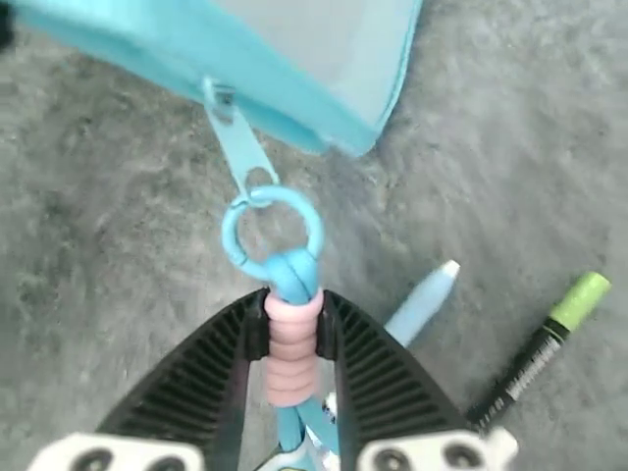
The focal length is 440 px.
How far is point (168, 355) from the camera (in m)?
0.099
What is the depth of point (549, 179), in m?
0.177
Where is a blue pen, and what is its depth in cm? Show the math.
Location: (422, 294)
Opposite edges: (413, 290), (438, 311)
Apparent size = √((438 - 413)² + (311 - 290)²) = 33 px
Actual size ≈ 1.3 cm
Distance = focal length × actual size / apparent size = 440 × 1.3 / 33 = 17.3 cm
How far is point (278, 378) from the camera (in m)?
0.131
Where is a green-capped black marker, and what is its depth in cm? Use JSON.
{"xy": [540, 354], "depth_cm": 17.6}
